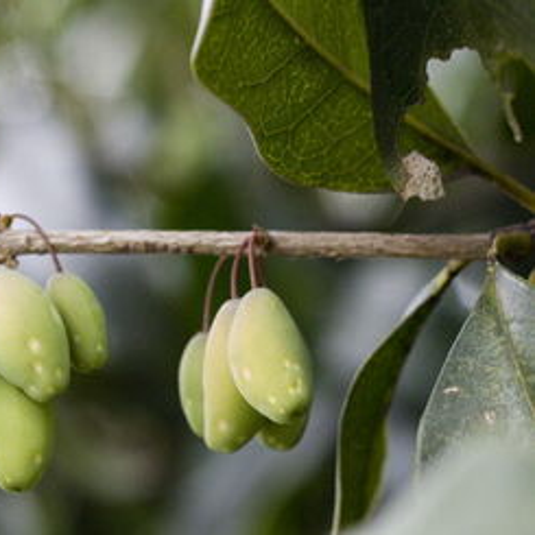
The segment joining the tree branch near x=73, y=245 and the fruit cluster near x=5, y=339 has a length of 1.7cm.
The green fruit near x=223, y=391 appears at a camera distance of 21.9cm.
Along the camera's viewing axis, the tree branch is 22.8cm out.
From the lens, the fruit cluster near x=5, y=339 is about 21.7cm away.
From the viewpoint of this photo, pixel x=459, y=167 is 24.0cm away.
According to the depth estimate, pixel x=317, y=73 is 22.3cm from the camera.
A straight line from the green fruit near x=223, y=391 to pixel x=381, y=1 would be 4.5cm long.
